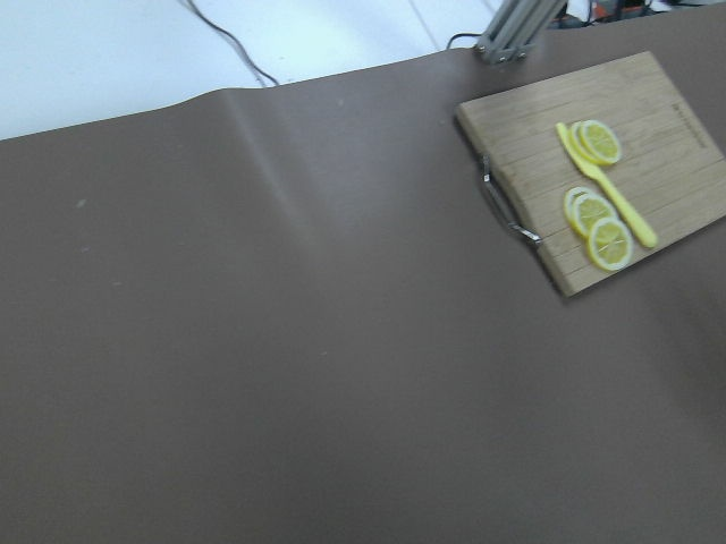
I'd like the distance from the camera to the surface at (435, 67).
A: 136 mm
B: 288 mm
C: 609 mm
C
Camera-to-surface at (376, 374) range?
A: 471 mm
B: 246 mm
A
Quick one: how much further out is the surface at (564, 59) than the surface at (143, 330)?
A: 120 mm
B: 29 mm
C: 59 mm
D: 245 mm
D
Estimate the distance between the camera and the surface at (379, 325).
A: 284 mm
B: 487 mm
B
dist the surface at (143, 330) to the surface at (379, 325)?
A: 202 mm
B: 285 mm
A
